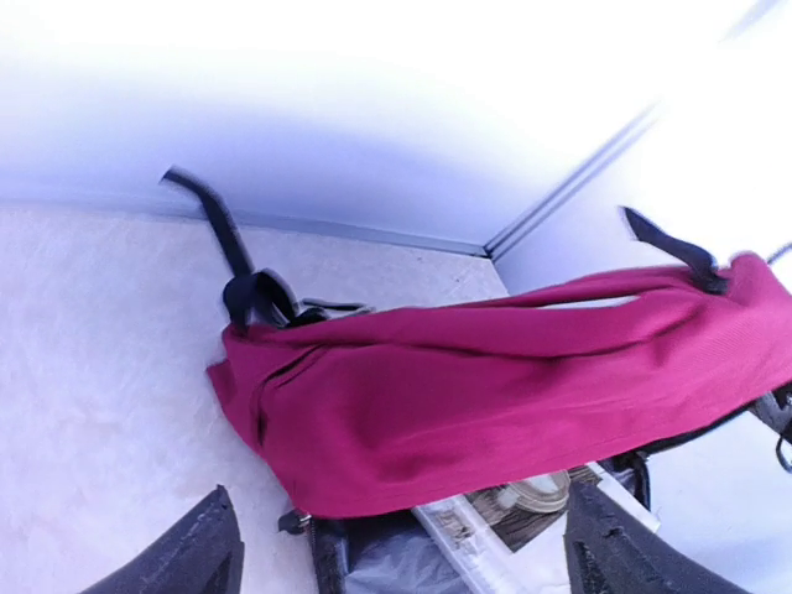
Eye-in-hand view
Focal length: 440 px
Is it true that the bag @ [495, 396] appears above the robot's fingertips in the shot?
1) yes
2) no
1) yes
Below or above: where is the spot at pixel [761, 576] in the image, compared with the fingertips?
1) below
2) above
1) below
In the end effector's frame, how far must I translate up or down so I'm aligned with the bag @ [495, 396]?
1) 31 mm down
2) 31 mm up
1) 31 mm down
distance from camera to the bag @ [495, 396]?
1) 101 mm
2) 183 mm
2) 183 mm
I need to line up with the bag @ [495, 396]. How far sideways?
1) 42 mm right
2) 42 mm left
1) 42 mm right
